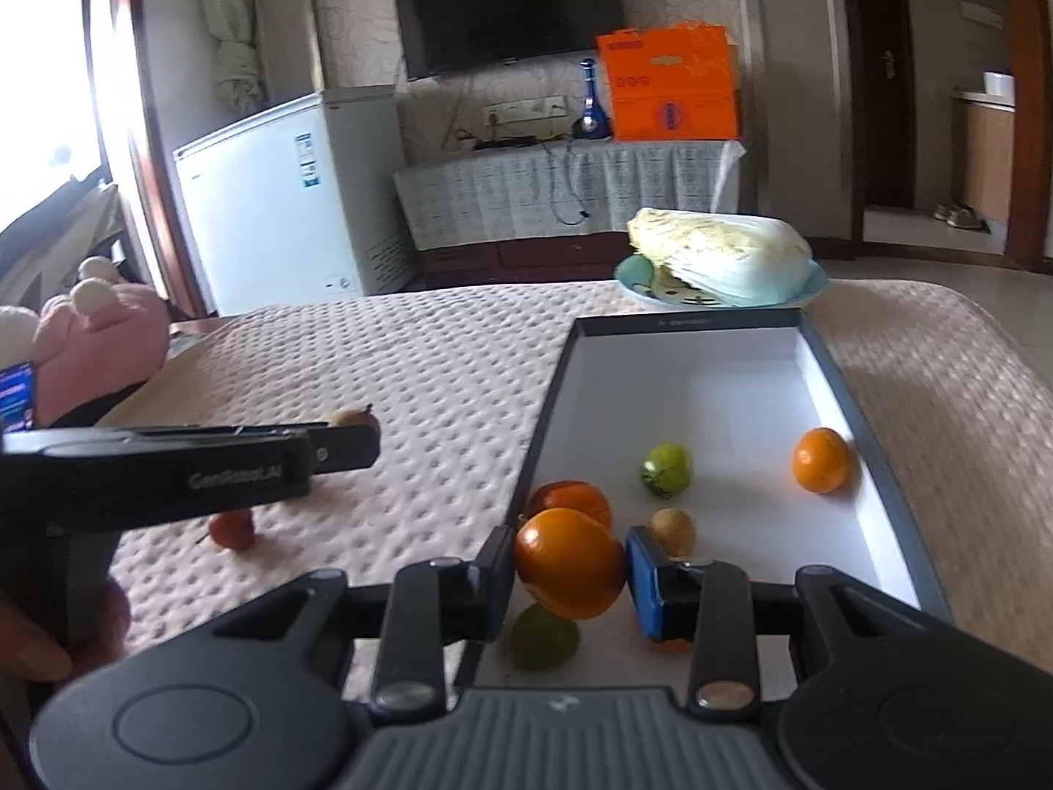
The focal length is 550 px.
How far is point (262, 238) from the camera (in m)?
1.813
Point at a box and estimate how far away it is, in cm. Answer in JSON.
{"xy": [670, 77], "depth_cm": 146.3}
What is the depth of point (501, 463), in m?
0.340
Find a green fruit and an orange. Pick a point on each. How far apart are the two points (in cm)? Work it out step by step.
Green fruit: pixel (666, 472), depth ≈ 27.2 cm
Orange: pixel (568, 558), depth ≈ 12.3 cm
Difference across the image ≈ 5.0 cm
Depth difference = 27.2 - 12.3 = 14.9 cm
Total distance = sqrt(difference across the image^2 + depth difference^2) = sqrt(5.0^2 + 14.9^2) = 15.7 cm
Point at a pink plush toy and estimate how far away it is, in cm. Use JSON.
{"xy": [106, 349], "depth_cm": 46.1}
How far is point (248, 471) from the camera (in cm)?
13.8
